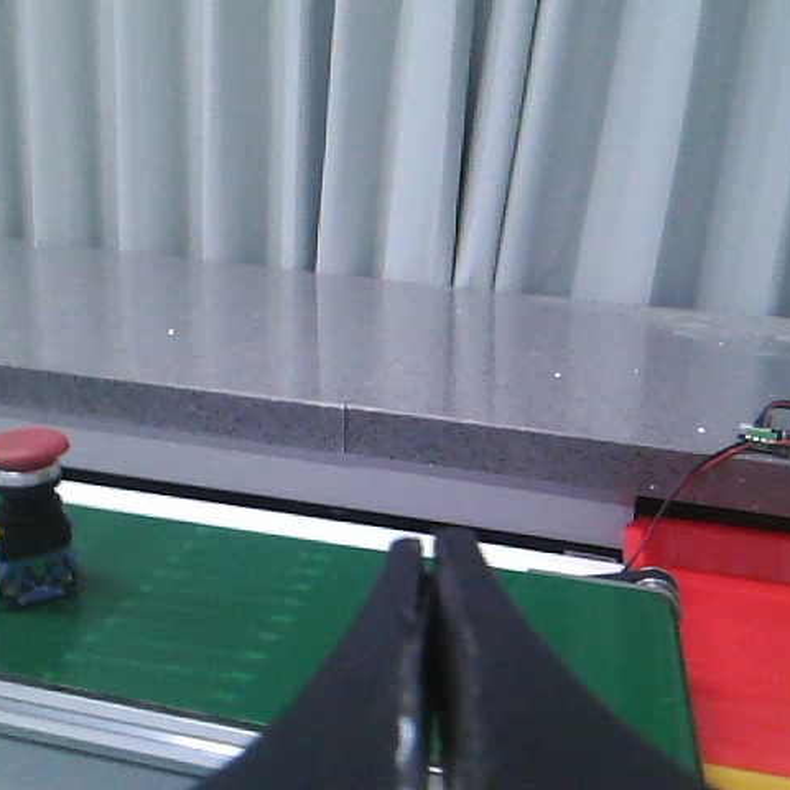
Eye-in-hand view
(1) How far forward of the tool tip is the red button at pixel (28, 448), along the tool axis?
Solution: 9.2 in
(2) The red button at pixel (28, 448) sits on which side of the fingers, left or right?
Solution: left
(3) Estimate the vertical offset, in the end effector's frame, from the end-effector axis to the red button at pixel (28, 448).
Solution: down by 3.5 in
